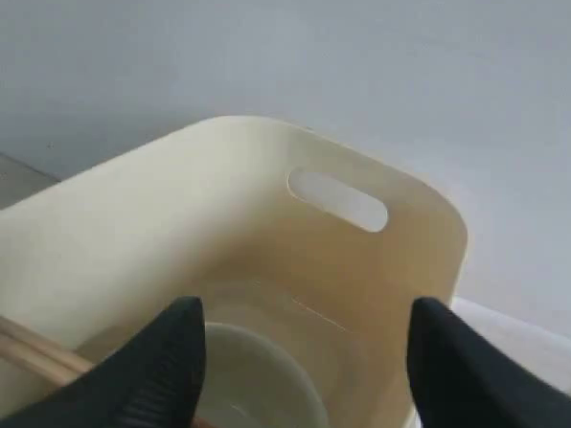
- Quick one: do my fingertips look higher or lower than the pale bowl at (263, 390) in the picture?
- Higher
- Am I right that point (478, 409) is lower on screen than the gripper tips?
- Yes
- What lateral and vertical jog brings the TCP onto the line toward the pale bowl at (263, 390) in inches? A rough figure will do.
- Left: 1 inch; down: 5 inches
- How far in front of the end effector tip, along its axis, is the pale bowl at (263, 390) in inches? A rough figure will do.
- Approx. 4 inches
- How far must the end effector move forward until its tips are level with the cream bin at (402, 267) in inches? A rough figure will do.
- Approx. 7 inches
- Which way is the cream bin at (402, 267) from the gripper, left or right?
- Right
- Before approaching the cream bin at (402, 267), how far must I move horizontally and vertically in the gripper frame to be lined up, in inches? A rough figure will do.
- Right: 2 inches, down: 3 inches
